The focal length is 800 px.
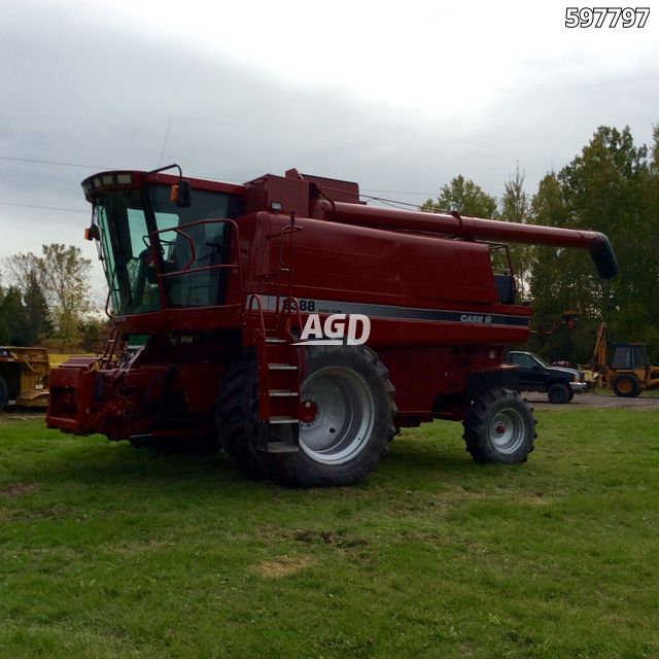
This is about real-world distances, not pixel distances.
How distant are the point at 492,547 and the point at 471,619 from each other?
1.55m

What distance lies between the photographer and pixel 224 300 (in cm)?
835

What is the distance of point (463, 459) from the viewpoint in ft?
34.6

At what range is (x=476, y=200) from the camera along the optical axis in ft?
148

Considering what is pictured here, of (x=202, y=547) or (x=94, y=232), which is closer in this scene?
(x=202, y=547)

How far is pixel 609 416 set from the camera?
17219 mm

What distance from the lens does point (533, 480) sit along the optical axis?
8945mm

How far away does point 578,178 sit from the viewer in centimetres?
4494

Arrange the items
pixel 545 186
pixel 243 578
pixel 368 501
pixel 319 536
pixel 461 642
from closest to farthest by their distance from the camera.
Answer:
pixel 461 642, pixel 243 578, pixel 319 536, pixel 368 501, pixel 545 186

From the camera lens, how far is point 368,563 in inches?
213

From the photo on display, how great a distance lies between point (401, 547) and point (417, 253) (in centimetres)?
428

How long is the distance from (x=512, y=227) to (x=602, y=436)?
4.46 m

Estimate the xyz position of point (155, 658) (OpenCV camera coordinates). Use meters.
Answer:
(-0.83, 1.58, 3.85)

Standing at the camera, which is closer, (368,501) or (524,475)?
(368,501)

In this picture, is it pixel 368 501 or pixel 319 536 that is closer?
pixel 319 536

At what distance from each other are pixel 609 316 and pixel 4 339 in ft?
113

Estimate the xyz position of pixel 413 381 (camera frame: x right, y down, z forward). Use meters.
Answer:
(1.04, 0.64, 9.88)

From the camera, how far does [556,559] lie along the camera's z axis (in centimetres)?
557

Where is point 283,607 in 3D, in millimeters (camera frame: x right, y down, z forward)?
(-259, 1566, 4516)

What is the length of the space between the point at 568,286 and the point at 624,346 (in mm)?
13005

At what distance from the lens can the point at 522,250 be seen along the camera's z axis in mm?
43719

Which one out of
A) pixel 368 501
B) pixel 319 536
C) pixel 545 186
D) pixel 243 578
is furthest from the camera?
pixel 545 186

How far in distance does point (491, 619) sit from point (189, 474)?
16.7 feet
